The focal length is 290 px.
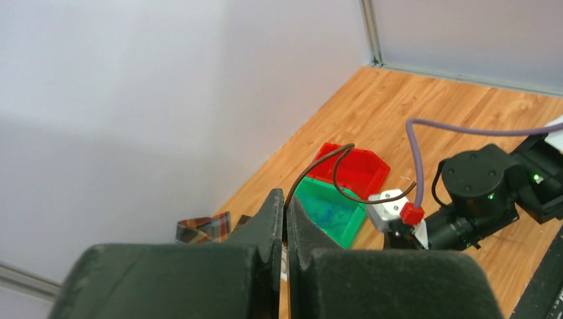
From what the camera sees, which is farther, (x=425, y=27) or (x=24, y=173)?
(x=425, y=27)

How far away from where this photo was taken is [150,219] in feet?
2.502

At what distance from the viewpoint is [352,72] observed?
1.067 meters

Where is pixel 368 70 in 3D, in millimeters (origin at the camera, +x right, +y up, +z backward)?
(301, 341, -1057)

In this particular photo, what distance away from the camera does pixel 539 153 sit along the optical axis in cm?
32.4

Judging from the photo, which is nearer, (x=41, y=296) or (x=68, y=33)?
(x=68, y=33)

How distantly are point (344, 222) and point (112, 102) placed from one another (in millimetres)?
591

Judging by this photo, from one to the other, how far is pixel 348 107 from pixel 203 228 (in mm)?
605

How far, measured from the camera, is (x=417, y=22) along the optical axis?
0.894 meters

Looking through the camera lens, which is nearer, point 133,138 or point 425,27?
point 133,138

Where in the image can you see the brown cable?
[334,179]

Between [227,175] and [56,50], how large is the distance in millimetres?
494

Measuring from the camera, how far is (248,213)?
2.733 feet

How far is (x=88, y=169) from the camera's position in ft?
2.054

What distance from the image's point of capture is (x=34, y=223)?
23.48 inches

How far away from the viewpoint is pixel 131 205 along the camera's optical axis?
0.715 metres

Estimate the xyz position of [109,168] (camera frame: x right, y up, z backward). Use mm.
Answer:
(-406, -14, -653)

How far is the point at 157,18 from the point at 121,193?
0.412 meters
